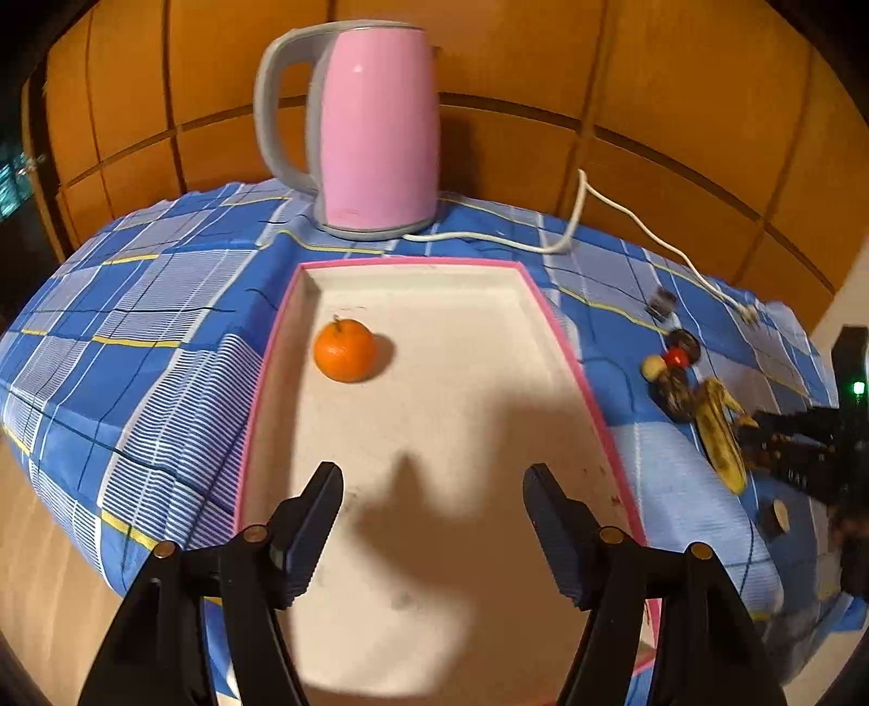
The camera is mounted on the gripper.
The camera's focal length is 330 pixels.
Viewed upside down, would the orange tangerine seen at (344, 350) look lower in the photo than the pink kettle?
no
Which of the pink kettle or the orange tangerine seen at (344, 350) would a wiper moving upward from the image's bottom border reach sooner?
the orange tangerine
